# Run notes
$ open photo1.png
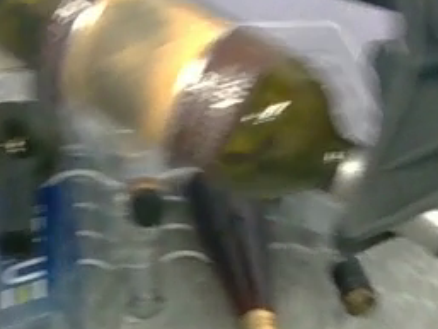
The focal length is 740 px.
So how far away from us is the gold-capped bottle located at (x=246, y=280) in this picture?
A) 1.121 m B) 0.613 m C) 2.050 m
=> B)
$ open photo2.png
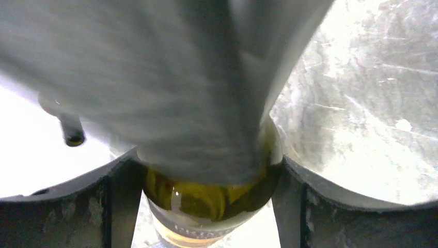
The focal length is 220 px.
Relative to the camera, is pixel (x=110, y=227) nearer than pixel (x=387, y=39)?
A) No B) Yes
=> B)
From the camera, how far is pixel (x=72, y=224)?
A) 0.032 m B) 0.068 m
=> B)
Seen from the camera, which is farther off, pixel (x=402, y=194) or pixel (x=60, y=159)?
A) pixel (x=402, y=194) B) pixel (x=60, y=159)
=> B)
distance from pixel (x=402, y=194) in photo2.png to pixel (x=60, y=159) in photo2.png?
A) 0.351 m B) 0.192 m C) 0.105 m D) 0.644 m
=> D)
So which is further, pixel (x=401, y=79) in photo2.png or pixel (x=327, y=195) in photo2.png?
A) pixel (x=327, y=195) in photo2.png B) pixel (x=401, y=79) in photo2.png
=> B)
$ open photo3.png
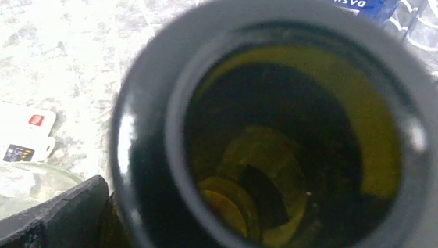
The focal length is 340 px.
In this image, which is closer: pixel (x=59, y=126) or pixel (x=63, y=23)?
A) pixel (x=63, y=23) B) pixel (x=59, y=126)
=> B)
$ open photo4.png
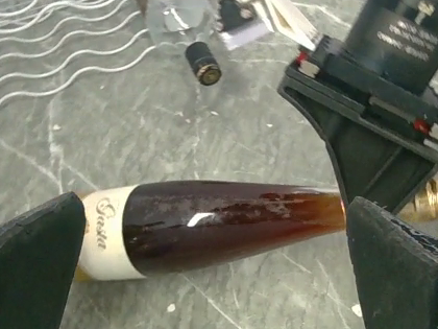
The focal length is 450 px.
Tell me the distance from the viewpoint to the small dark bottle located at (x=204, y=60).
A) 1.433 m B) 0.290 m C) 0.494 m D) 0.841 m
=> C)
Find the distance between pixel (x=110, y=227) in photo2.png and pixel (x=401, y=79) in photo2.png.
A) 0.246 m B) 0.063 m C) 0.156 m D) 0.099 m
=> A)
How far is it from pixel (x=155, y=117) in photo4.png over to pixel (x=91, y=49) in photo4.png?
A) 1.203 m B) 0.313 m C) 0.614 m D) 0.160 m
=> D)
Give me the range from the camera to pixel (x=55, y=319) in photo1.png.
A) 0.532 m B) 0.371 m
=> A)
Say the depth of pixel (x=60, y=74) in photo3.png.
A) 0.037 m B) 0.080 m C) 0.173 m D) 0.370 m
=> D)
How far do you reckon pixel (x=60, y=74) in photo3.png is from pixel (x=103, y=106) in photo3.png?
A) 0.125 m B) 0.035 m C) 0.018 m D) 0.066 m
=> D)
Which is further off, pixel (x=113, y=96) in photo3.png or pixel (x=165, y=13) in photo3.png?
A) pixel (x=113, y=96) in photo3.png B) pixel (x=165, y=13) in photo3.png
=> B)
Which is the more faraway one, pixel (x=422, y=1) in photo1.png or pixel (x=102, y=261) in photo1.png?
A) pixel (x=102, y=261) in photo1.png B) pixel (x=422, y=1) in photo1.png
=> A)
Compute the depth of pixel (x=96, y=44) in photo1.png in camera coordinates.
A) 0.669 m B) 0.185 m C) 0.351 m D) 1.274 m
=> C)
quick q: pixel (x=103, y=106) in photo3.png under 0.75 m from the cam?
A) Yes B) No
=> A)
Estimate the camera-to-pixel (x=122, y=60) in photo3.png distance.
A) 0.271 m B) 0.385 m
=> B)
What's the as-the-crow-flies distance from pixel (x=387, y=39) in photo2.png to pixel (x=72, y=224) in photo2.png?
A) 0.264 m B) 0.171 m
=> A)
